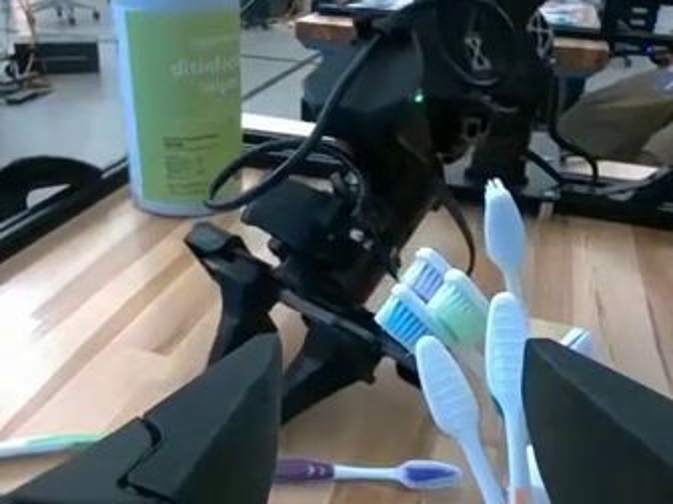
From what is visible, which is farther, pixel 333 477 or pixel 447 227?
pixel 447 227

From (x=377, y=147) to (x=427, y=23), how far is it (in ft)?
0.381

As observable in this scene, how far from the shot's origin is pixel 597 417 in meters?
0.078

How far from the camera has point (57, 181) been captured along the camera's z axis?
0.592 m

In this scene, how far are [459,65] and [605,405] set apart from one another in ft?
1.292

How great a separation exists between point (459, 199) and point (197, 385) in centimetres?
57.3

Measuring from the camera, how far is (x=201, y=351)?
1.424 feet

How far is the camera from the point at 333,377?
362 mm

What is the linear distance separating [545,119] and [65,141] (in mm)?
2724

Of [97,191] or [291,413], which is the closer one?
[291,413]

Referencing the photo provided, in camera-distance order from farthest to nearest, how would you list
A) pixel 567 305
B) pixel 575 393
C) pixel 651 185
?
pixel 651 185 > pixel 567 305 > pixel 575 393

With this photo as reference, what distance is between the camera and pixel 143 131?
55.5cm

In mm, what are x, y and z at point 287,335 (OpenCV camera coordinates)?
(-34, 58, 452)

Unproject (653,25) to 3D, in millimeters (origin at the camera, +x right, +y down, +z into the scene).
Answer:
(769, -550, 1562)

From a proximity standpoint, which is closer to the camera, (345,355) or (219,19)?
(345,355)

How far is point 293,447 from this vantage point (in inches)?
14.22

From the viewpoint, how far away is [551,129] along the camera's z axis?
25.58 inches

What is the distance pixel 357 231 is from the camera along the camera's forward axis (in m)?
0.352

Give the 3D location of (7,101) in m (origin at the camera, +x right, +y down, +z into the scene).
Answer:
(-1.710, -0.784, 3.367)

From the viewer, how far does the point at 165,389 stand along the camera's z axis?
0.399 m

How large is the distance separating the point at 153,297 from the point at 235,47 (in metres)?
0.227

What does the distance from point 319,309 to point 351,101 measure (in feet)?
0.373

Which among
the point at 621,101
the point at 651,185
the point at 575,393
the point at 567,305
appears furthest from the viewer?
the point at 621,101
